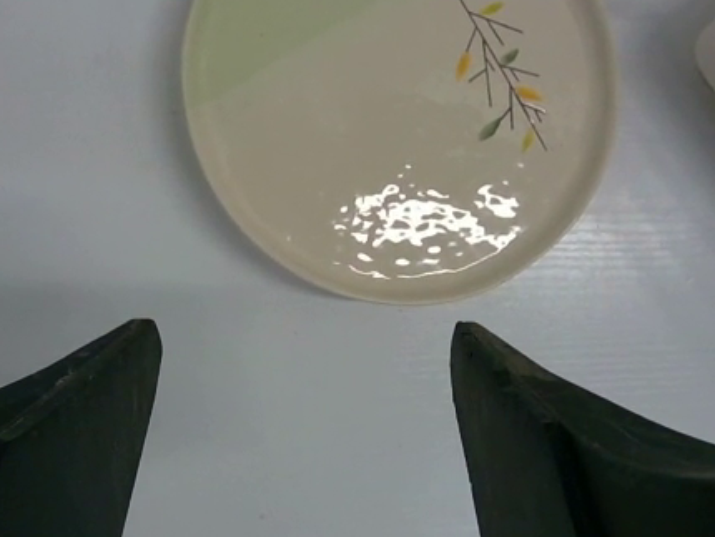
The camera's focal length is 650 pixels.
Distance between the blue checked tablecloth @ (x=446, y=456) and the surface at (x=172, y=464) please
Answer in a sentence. I don't see the blue checked tablecloth anywhere in the frame.
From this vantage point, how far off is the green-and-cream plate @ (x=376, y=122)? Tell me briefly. Looks like 12.2 inches.
